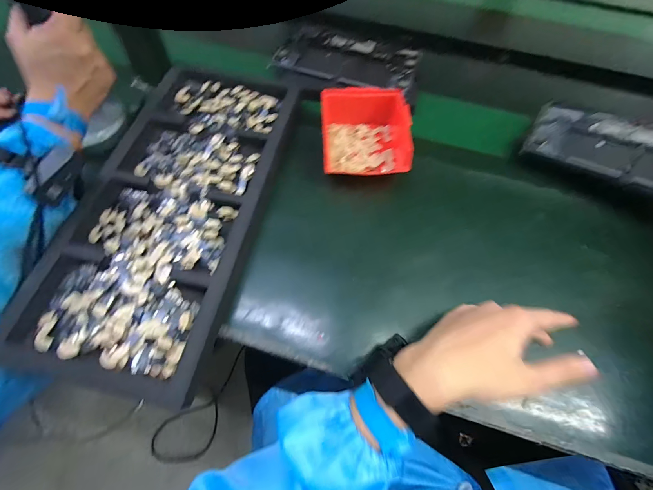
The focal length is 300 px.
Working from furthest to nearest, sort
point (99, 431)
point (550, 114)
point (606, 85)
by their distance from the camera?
point (99, 431) → point (606, 85) → point (550, 114)

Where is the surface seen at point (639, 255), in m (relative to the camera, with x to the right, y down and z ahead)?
(0.429, 0.014, 0.407)

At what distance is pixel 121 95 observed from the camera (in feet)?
1.661

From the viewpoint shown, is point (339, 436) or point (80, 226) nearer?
point (339, 436)

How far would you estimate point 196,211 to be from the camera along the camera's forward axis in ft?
1.309

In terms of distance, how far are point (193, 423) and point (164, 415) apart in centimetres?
9.9

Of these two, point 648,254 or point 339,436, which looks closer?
point 339,436

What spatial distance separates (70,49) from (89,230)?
0.713 ft

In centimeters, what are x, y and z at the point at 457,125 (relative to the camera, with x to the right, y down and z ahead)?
(31.3, -28.6, 70.9)

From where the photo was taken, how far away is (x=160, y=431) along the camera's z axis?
91.8cm

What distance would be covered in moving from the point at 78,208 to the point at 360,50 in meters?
0.556

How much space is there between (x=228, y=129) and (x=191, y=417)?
0.899 m

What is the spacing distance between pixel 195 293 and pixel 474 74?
720mm

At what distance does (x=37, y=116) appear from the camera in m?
0.351

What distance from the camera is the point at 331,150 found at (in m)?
0.465

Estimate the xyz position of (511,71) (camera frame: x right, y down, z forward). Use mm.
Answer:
(392, -367, 630)

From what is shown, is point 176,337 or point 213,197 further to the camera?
point 213,197

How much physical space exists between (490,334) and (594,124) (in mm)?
487

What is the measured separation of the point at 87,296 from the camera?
0.349m

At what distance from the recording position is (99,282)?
14.10 inches

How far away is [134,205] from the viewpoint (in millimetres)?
402

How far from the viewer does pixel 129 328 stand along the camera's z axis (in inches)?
13.03

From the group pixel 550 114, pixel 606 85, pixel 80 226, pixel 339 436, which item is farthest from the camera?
pixel 606 85
